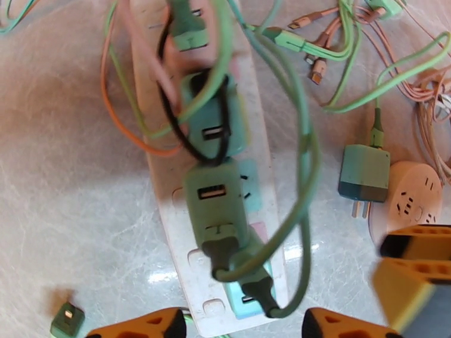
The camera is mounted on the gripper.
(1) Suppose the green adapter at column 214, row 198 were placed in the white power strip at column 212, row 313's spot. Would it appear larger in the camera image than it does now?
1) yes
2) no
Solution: 2
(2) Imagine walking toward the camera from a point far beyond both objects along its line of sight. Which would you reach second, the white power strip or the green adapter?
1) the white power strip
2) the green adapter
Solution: 2
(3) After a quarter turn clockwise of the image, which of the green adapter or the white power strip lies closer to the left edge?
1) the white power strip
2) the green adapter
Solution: 1
